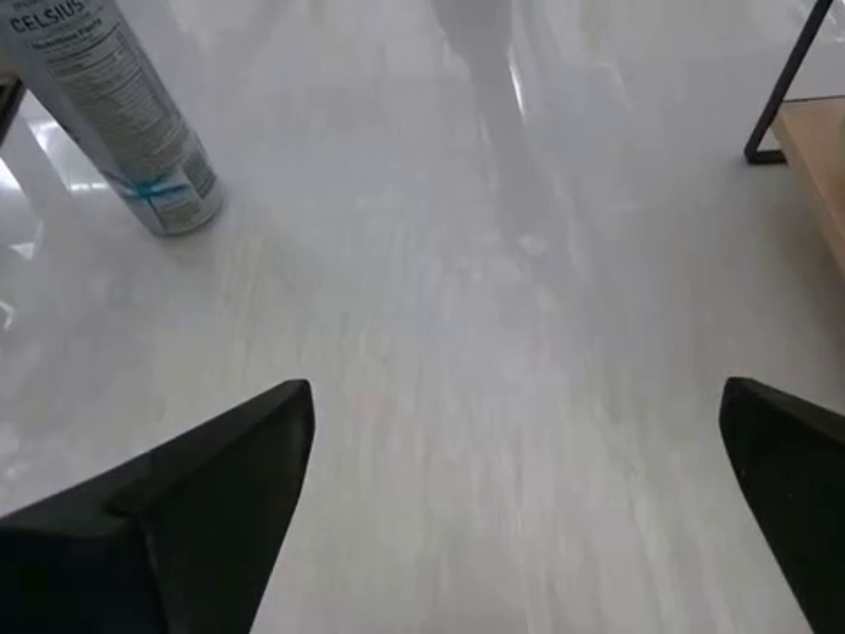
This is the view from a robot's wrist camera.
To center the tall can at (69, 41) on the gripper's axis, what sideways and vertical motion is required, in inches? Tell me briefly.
Move 7.4 inches to the left and 3.2 inches up.
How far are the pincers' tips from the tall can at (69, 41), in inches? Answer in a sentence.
The tall can at (69, 41) is located 10.7 inches from the end effector's fingertips.
